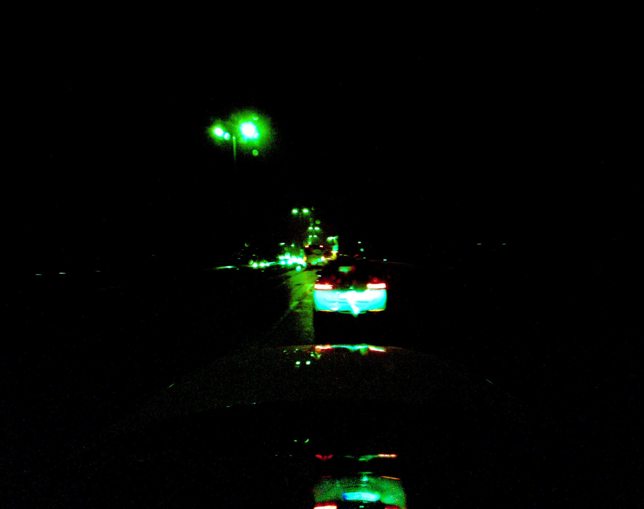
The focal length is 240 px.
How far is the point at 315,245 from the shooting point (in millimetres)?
31620

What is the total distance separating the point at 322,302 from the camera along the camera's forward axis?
5.16 meters

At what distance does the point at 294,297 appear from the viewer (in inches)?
361

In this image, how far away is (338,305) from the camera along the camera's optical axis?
16.8ft

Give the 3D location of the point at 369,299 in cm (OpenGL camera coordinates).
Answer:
(92, -98, -516)

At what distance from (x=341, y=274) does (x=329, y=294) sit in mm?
495

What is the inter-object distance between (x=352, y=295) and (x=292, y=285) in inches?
309

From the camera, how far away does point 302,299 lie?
8574mm

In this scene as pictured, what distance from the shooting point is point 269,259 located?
227 feet

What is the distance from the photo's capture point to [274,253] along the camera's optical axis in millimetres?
69319

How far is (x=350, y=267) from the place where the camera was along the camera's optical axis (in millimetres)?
5280

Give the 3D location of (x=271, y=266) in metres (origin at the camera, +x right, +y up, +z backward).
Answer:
(-5.28, -1.30, -23.03)

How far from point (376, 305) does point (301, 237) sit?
41.1 metres

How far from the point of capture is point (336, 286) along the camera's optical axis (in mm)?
5178

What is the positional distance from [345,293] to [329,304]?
1.34 ft

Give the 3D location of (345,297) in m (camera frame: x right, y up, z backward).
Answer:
(0.41, -0.92, -5.10)

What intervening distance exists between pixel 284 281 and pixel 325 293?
394 inches
